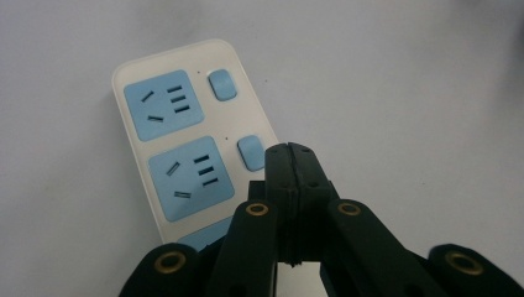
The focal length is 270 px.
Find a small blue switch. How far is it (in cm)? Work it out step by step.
Pixel: (220, 81)
Edges: (216, 70), (228, 99)
Apparent span = sqrt((228 - 216)**2 + (99 - 70)**2) = 31 px
Physical span ~ 1.8 cm
Depth = focal length * physical span / apparent span = 270 * 1.8 / 31 = 15.7 cm
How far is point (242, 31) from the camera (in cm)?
19.7
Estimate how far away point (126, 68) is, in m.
0.147
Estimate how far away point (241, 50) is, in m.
0.192
